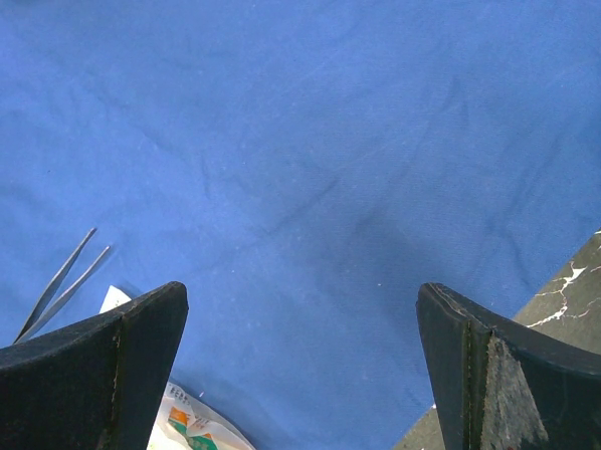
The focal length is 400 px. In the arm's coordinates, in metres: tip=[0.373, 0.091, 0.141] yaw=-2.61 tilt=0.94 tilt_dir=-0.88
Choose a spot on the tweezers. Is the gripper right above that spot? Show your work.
Tweezers: pixel (36, 320)
Where the gripper would land: (341, 277)
Offset right in the image ≈ -0.241 m
Offset up in the image ≈ -0.036 m
Image right, in the arm's axes = (cos(yaw), sin(yaw)) = (cos(-2.61), sin(-2.61)) = (-0.862, -0.507)
Image up, in the arm's axes = (-sin(yaw), cos(yaw)) = (0.507, -0.862)
Move = offset right · image right + offset up · image up = -0.241 · (-0.862, -0.507) + (-0.036) · (0.507, -0.862) = (0.189, 0.153) m
New position = tip + move = (0.373, 0.091) + (0.189, 0.153) = (0.562, 0.244) m
Distance to move = √(0.189² + 0.153²) = 0.243 m
Lined up (within 0.02 m)? 0.243 ≥ 0.02, so no
